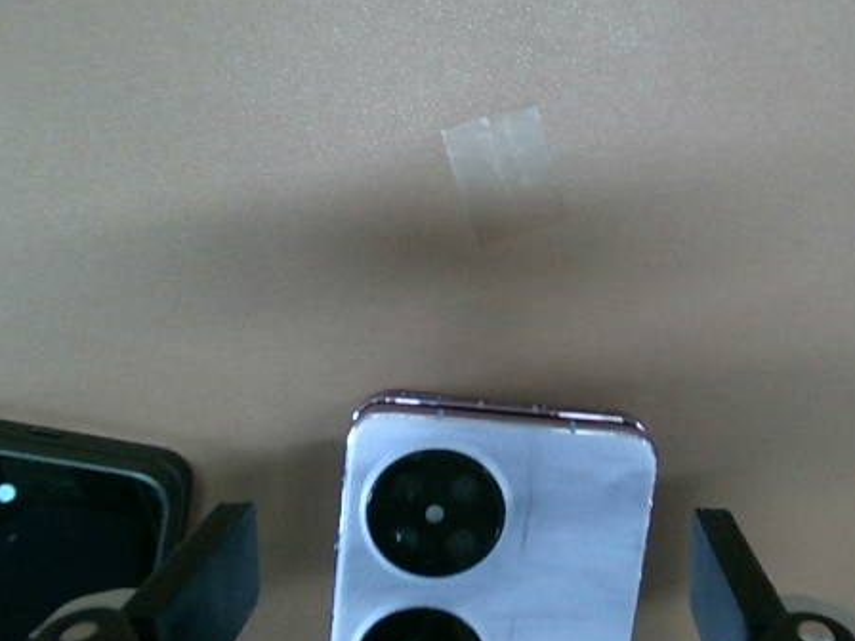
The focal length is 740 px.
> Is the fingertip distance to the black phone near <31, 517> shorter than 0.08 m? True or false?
False
